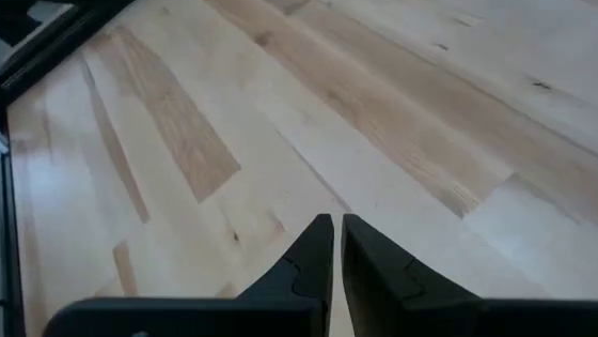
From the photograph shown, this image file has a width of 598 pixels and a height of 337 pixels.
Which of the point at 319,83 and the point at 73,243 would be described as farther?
the point at 73,243

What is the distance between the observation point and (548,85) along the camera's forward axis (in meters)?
0.219

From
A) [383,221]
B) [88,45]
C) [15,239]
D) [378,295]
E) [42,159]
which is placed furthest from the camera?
[88,45]

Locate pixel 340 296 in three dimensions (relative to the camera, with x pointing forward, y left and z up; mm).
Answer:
(207, -25, -77)

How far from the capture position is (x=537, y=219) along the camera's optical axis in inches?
7.31

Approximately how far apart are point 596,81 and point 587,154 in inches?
2.05

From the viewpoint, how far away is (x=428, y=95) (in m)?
0.250

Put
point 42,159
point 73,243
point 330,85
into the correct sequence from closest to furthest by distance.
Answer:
point 330,85
point 73,243
point 42,159

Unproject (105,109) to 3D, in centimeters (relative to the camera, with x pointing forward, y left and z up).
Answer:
(41.6, 23.1, 7.0)

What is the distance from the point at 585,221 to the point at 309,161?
0.171 metres

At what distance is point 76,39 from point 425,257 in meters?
0.582

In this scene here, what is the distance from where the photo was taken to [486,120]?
224mm

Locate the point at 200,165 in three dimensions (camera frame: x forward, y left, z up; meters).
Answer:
(0.308, 0.087, 0.003)

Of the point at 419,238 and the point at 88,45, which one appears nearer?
the point at 419,238

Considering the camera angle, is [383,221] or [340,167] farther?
[340,167]

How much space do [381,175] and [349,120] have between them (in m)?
0.056

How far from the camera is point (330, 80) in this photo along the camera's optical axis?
0.968ft

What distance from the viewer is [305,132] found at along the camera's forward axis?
10.96 inches

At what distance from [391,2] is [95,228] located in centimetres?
34.2

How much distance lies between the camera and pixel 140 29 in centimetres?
48.0

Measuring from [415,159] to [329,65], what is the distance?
12.3 cm

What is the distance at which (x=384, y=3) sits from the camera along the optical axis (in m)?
0.313

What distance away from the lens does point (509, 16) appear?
10.03 inches
